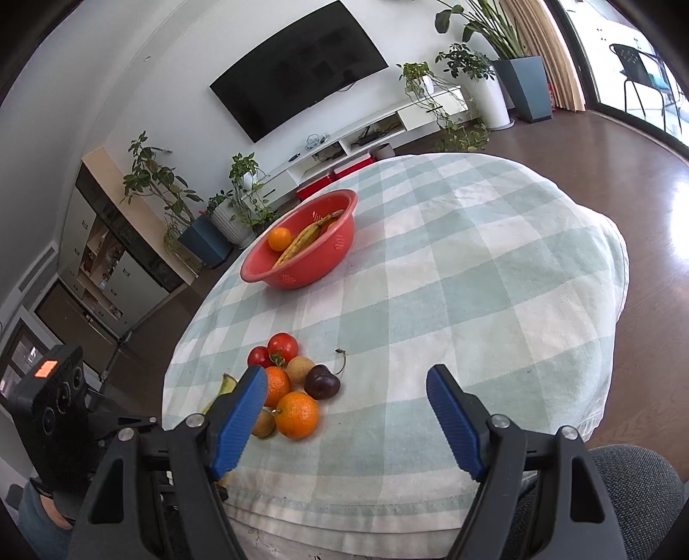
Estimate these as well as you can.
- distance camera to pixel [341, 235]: 12.2 inches
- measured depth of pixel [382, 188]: 17.4 inches
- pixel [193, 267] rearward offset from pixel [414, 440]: 107.8 inches
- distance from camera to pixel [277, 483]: 6.6 inches
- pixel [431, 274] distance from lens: 9.4 inches
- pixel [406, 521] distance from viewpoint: 4.1 inches
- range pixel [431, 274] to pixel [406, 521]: 8.0 inches
